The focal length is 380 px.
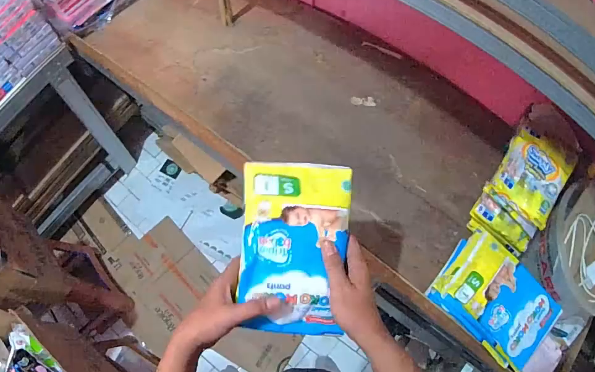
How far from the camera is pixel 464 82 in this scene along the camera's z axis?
2.948 feet

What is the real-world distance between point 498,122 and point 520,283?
1.494 feet

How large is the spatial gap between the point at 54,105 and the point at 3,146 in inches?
12.18

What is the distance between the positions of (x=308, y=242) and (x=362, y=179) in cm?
36.2

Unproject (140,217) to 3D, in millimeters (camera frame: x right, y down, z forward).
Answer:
(-670, 139, 1528)

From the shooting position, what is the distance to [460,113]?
880mm

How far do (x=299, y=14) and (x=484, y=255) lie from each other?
0.762 meters

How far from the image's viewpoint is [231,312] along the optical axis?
1.348 feet

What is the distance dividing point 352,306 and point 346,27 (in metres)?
0.778

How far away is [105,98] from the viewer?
4.075ft

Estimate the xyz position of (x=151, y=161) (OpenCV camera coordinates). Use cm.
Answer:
(-66.6, -11.1, 164.4)

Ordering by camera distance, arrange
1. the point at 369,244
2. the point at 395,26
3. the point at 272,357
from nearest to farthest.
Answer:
the point at 369,244 < the point at 395,26 < the point at 272,357

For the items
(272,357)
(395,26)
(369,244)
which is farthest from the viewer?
(272,357)

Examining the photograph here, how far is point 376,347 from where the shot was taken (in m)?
0.424

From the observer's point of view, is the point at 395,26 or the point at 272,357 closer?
the point at 395,26

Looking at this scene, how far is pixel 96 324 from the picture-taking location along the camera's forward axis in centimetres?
125.0

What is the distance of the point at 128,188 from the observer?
1571 mm

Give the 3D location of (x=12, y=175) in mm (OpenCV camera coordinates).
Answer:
(-1306, -43, 1390)

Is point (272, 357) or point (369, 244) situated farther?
point (272, 357)

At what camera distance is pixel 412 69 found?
3.032 feet

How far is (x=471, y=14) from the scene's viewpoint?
0.408 meters

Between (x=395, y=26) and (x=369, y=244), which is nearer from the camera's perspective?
(x=369, y=244)

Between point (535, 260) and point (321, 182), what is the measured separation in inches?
18.68
